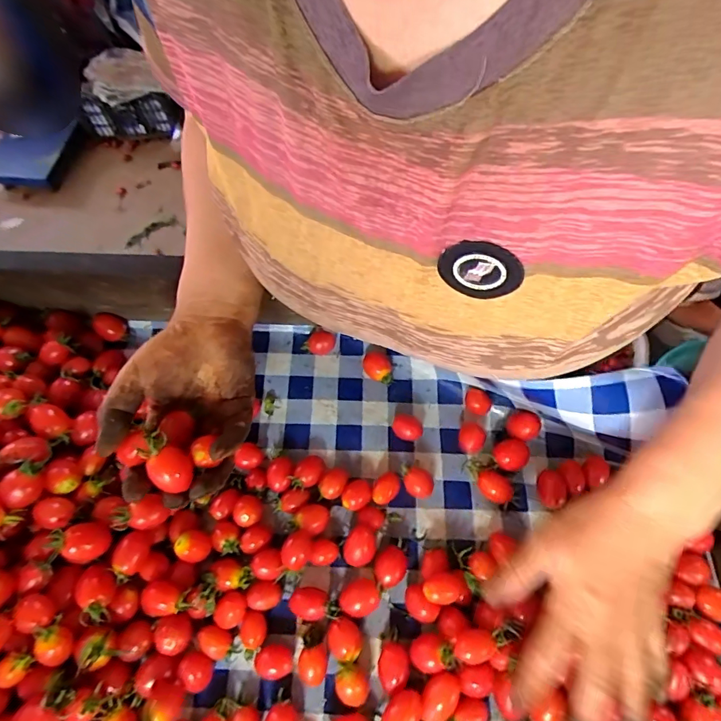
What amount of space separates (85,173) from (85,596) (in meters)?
1.907

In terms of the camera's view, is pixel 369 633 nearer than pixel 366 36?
No

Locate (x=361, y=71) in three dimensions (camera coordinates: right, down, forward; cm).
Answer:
(0.1, -11.6, 18.4)

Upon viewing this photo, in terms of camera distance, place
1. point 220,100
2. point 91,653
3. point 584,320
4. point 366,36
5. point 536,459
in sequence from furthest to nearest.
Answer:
point 536,459 → point 91,653 → point 220,100 → point 584,320 → point 366,36

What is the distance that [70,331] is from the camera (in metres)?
0.430

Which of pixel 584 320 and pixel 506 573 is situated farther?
pixel 506 573

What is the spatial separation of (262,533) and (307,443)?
0.289 ft

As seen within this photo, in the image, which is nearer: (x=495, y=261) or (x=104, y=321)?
(x=495, y=261)

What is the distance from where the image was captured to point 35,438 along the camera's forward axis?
36.6 cm

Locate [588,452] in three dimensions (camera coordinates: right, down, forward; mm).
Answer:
(206, 83, 413)

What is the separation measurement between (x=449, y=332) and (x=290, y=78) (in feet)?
0.457

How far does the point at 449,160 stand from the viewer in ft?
0.603

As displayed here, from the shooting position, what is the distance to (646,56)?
13.9 cm

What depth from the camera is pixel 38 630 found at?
1.047 feet

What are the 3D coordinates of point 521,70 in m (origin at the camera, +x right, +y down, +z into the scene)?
(0.055, -0.099, 0.157)

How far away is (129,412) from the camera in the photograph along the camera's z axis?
0.306 meters

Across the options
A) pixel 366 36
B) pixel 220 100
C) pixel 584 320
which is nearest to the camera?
pixel 366 36

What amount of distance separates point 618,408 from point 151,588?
0.372 m

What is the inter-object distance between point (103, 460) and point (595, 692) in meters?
0.403

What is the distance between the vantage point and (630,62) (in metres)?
0.142

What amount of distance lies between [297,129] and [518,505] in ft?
1.109

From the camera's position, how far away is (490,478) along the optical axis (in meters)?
0.392

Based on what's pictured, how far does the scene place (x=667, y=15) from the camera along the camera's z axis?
132mm
